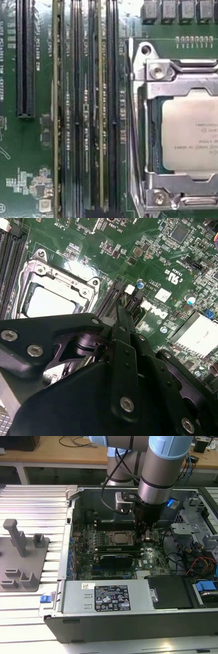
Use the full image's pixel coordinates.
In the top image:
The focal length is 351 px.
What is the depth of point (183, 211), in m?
0.20
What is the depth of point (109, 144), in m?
0.20
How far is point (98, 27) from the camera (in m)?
0.19
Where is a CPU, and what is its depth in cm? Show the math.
Location: (201, 134)
Opposite edges: (200, 91), (200, 176)
Span in pixels = 176 - 91 = 85 px
Actual span ≈ 4.6 cm
Depth = focal length × actual span / span in pixels = 351 × 4.6 / 85 = 19.0 cm
